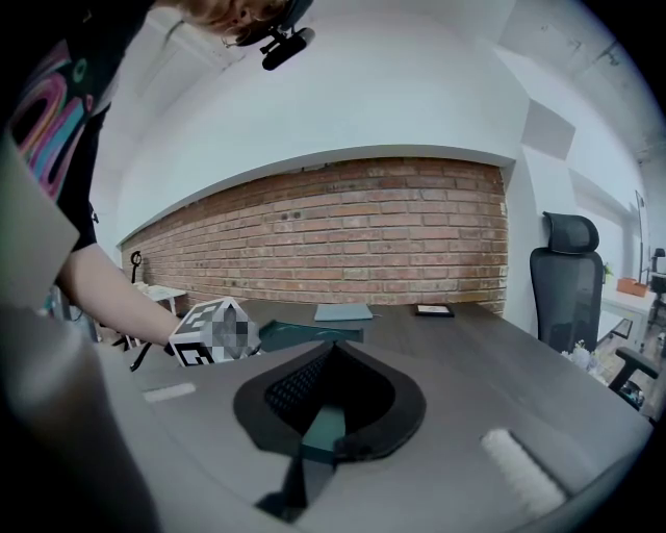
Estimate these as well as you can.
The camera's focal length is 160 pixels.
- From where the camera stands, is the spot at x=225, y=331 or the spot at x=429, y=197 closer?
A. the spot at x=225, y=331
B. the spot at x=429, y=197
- A
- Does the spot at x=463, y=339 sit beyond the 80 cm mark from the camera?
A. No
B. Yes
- A
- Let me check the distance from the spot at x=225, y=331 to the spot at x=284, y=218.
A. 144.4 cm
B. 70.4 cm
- B
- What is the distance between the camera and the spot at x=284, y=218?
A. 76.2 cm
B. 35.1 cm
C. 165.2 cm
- A
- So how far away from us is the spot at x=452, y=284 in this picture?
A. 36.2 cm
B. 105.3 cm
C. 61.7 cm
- C
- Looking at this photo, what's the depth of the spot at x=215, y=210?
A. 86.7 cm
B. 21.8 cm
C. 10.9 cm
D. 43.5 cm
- A
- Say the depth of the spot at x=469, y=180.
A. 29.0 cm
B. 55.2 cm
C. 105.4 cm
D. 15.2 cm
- B
